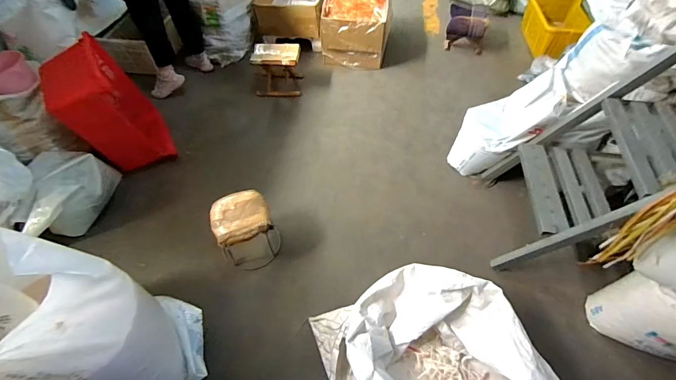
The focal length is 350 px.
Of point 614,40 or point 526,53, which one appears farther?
point 526,53

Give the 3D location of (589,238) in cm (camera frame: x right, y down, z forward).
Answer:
(90.3, 17.5, 124.1)

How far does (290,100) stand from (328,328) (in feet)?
4.310

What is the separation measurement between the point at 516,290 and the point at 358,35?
1597 mm

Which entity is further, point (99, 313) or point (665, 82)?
point (665, 82)

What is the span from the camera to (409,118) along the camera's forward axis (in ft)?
6.629

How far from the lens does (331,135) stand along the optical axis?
6.407ft

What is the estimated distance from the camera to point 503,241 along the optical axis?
1.528 meters

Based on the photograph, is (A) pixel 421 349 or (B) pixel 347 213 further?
(B) pixel 347 213

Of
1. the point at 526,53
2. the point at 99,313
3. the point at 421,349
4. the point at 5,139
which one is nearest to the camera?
the point at 99,313

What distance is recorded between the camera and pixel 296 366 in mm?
1308

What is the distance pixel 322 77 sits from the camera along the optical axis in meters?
2.176

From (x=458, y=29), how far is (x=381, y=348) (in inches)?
77.56

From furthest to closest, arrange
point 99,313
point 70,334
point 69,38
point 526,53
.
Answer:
point 526,53 > point 69,38 > point 99,313 > point 70,334

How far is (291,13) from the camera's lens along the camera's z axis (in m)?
2.149

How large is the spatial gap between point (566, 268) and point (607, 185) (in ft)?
1.457

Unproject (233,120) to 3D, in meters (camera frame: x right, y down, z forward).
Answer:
(-0.563, -0.373, 1.870)

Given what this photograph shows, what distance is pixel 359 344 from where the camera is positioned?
116.1 centimetres

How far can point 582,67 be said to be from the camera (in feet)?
5.102

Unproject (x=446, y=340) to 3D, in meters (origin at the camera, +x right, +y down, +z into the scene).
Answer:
(0.407, 0.567, 1.302)

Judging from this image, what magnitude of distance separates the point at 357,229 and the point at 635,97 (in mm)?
1294

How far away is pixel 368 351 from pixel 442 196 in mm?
852

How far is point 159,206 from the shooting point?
167.5 cm
